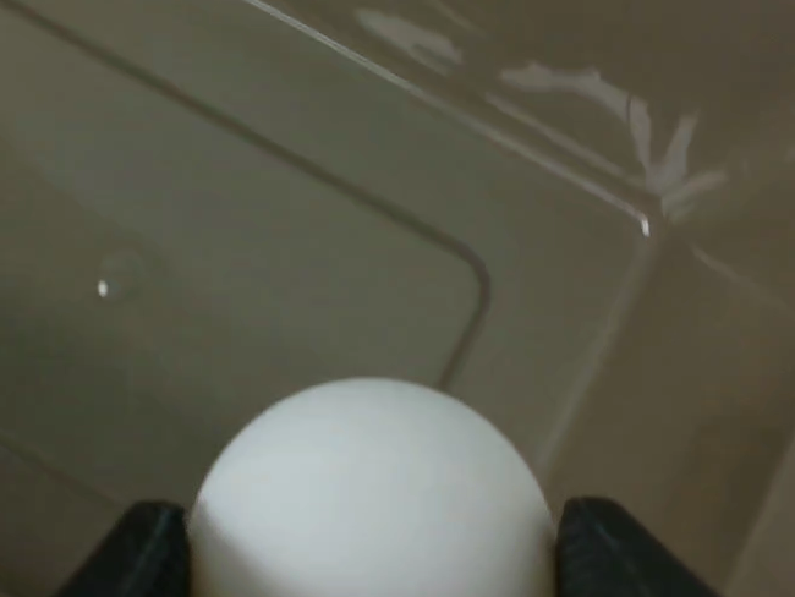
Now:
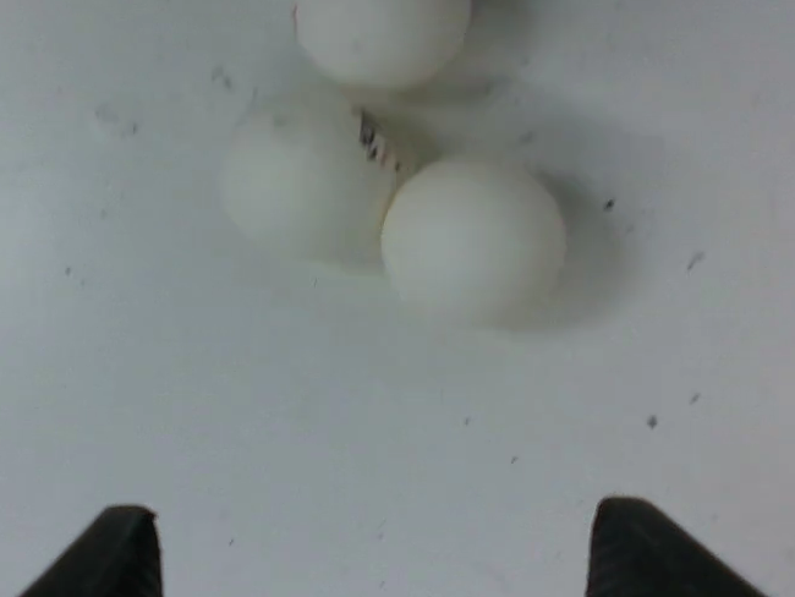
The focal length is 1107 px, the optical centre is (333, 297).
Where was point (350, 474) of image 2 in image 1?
out of view
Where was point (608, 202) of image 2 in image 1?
out of view
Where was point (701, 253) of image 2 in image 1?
out of view
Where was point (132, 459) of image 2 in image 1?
out of view
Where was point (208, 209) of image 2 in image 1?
out of view
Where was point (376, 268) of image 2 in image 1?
out of view
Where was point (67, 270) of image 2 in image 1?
out of view
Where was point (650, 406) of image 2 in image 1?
out of view
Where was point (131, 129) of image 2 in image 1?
out of view
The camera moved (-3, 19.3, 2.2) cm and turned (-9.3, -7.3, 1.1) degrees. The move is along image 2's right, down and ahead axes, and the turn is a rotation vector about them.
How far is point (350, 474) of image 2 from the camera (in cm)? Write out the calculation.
Same point in image 1: out of view, so can't triangulate
Depth ≈ 26.9 cm
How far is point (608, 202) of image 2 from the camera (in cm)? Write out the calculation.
Same point in image 1: out of view, so can't triangulate
Depth ≈ 26.2 cm
